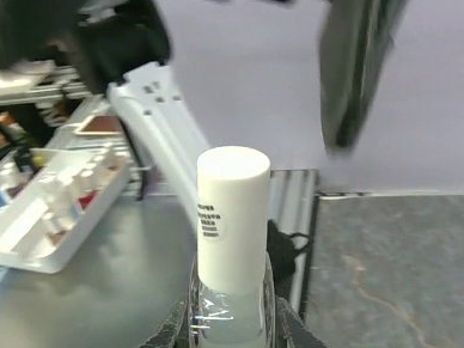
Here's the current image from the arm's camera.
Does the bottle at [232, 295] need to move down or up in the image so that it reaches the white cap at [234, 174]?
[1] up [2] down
1

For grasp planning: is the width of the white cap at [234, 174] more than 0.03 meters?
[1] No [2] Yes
1

